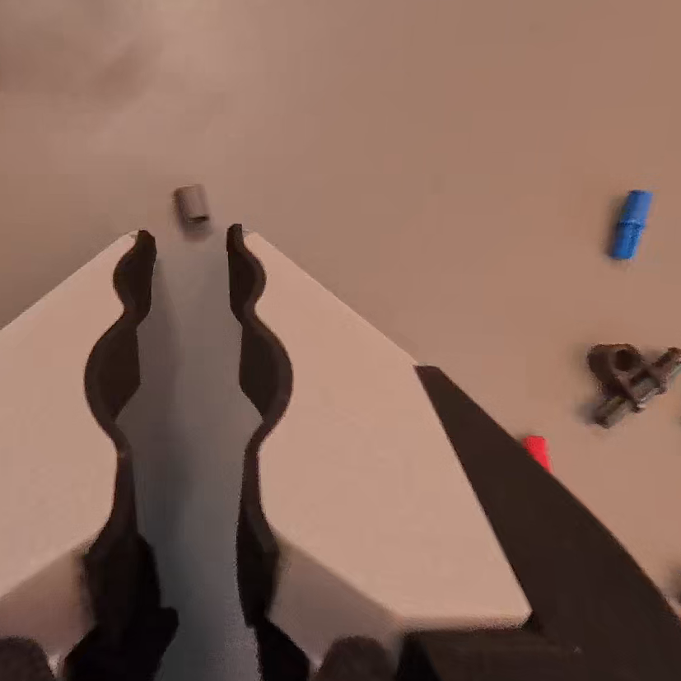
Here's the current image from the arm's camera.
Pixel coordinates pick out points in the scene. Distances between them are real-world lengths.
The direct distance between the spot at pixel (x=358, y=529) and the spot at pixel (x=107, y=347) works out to 4.5 cm.
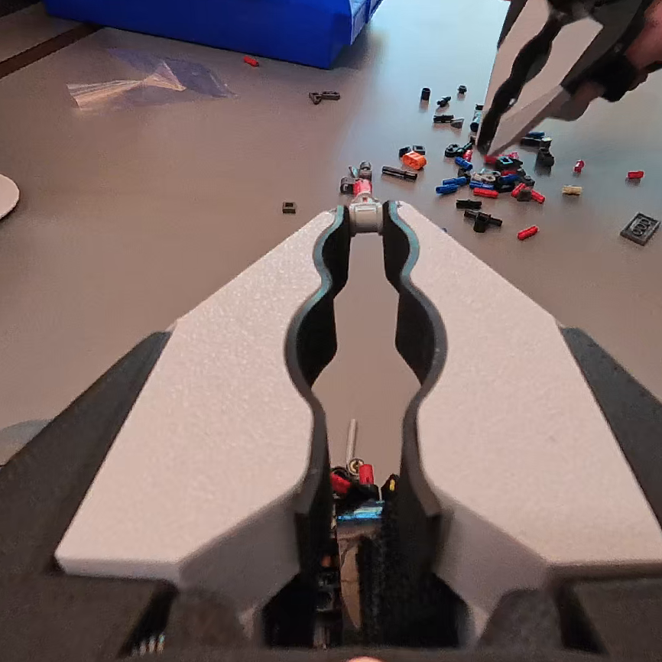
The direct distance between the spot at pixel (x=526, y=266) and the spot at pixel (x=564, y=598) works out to 31.0 cm.
